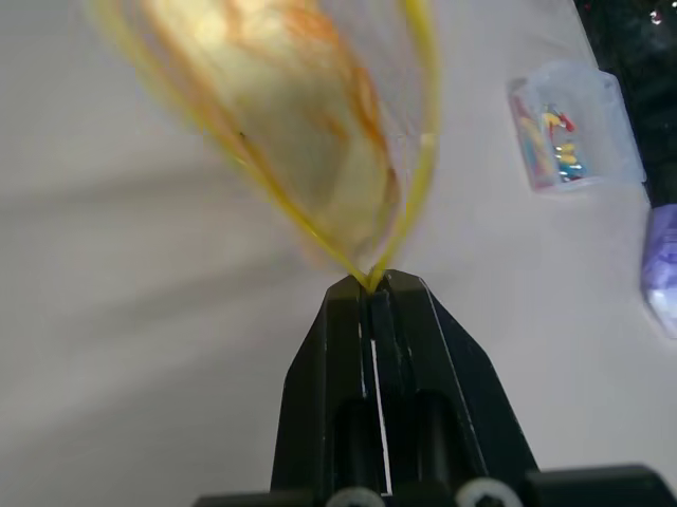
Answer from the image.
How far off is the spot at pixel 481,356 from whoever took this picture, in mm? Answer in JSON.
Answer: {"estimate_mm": 69}
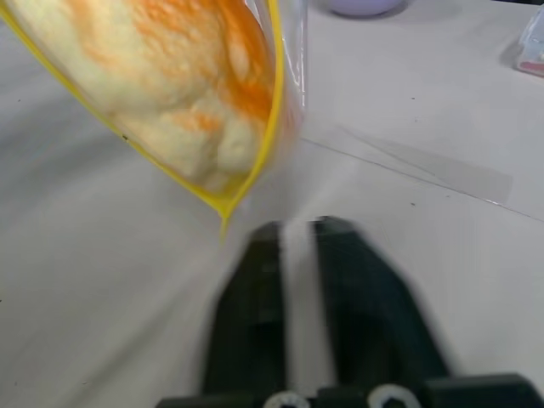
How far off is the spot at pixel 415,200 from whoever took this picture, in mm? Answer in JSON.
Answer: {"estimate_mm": 184}
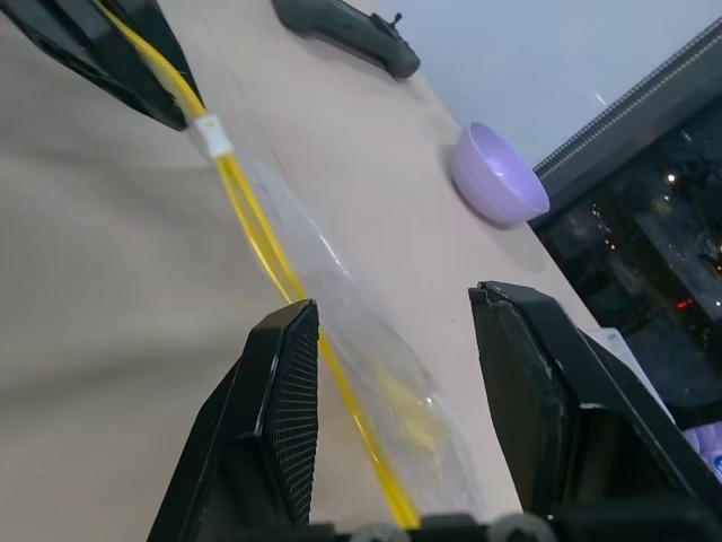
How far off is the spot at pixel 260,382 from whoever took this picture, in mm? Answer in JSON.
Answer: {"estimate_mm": 70}
